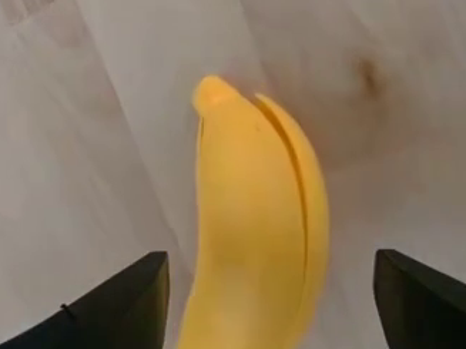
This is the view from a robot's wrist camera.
| measured fingertip distance to the banana (inches) | 0.6 |
